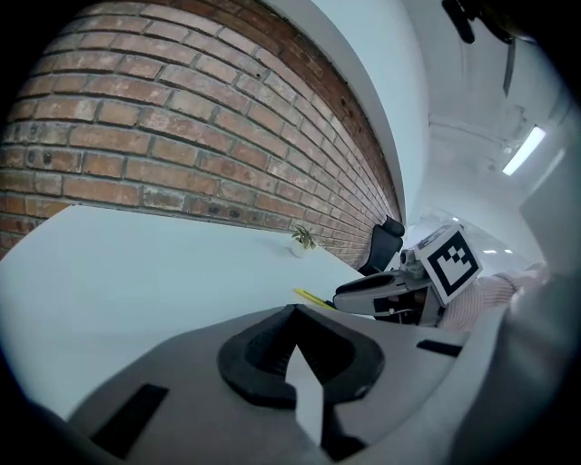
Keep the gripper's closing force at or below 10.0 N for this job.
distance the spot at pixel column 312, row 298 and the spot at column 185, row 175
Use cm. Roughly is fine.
39 cm

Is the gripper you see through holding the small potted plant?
No, the plant is on the table.

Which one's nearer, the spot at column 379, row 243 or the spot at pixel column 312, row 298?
The spot at pixel column 312, row 298

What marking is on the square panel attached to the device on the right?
It has a blocky black-and-white pattern, like a fiducial marker.

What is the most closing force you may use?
10.0 N

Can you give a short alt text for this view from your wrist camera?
Fisheye view of a white table by a brick wall

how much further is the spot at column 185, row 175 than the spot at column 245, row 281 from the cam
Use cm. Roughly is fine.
6 cm

